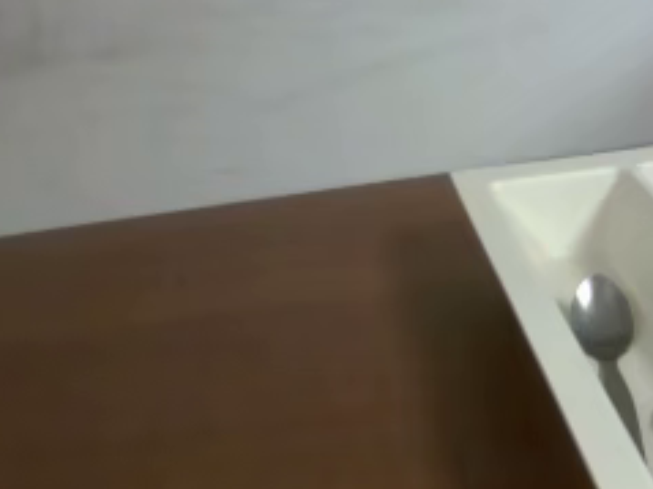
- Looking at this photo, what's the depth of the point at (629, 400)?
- I'd say 38.2 cm.
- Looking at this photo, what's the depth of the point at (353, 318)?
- I'd say 47.1 cm.
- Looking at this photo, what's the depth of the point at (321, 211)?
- I'd say 59.5 cm.
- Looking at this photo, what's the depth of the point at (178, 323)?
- I'd say 48.6 cm.
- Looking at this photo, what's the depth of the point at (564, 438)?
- I'd say 36.7 cm.
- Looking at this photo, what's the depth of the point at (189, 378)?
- I'd say 43.8 cm.
